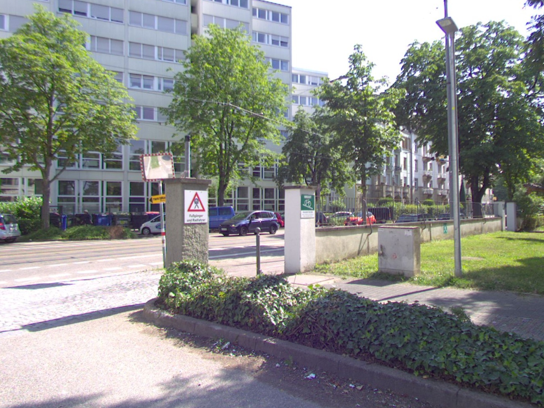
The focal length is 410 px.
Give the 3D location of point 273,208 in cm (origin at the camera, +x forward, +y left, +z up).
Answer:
(4886, -30, -50)

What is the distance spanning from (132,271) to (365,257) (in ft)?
20.8

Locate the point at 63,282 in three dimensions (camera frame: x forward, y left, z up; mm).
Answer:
(10122, 4837, -1776)

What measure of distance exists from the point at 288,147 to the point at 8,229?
92.3 ft

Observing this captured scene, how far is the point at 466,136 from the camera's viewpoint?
2843 cm

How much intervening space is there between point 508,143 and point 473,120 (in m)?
3.81

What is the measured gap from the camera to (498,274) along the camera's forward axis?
25.0 ft

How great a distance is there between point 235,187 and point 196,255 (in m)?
38.7

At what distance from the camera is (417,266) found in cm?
785

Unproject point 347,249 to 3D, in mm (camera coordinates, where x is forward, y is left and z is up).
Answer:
(10436, -1933, -1121)

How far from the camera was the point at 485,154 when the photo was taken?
2823 centimetres

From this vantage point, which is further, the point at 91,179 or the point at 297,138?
the point at 297,138

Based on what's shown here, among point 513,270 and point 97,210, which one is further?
point 97,210

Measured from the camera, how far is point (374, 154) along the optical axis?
20406mm

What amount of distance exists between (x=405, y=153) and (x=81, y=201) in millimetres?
55394

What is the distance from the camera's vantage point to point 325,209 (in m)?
9.92

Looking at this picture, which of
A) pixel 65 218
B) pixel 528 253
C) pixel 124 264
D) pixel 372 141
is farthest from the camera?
pixel 65 218

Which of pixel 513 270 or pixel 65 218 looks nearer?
pixel 513 270

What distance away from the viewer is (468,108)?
27.2 metres

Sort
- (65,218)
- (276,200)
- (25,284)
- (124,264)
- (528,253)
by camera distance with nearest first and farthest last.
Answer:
(25,284)
(528,253)
(124,264)
(65,218)
(276,200)

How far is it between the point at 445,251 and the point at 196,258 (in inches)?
315

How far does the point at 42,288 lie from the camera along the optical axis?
9.37 metres

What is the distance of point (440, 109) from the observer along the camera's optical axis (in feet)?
99.2
